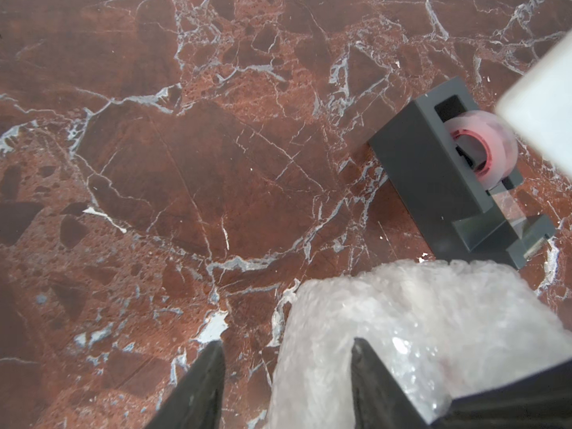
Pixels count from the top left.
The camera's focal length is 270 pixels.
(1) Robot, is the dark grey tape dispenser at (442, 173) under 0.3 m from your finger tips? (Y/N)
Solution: Y
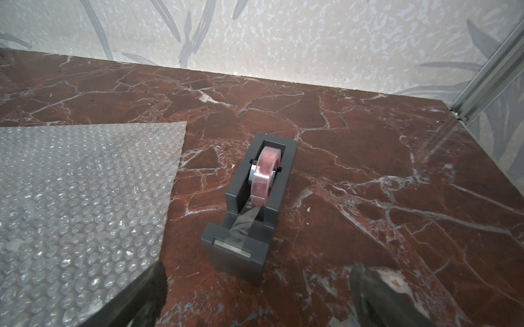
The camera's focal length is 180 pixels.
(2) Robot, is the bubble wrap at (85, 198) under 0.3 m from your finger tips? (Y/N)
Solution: Y
